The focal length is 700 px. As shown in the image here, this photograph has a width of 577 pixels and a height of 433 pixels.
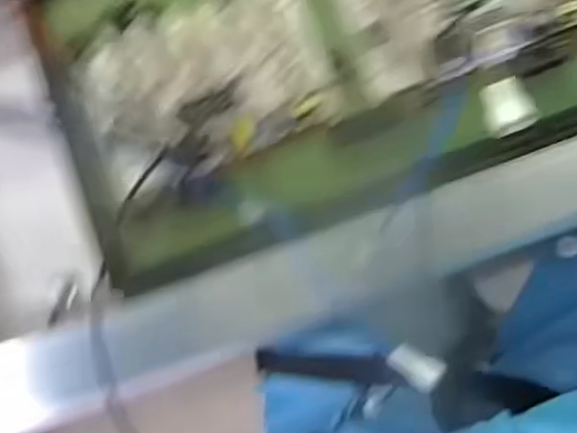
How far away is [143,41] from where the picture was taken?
424mm

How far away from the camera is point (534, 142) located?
396 millimetres

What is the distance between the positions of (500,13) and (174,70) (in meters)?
0.189

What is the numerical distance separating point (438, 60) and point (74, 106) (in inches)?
8.38

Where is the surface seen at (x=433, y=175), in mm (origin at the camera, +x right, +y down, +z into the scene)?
(87, -24, 407)

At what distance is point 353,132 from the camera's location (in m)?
0.408

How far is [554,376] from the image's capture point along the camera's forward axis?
441 mm

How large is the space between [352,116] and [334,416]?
285 mm

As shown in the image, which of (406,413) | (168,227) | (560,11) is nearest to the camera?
(560,11)

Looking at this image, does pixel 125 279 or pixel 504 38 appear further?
pixel 125 279

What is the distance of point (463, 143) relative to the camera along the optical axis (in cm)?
40.0

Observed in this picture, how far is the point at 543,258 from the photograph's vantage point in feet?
1.777

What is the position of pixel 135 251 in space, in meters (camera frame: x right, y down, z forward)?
(-0.084, 0.020, 0.420)

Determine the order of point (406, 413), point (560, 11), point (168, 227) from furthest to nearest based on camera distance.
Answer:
point (406, 413)
point (168, 227)
point (560, 11)

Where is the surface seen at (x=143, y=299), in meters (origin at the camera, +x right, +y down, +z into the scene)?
(-0.081, 0.048, 0.424)

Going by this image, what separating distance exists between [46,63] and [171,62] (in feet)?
0.252

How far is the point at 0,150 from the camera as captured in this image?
596 mm

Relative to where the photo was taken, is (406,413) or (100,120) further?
(406,413)

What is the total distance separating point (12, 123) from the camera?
1.969 ft

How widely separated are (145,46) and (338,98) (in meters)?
0.114

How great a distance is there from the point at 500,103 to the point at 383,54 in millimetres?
73

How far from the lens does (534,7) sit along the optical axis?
1.239ft
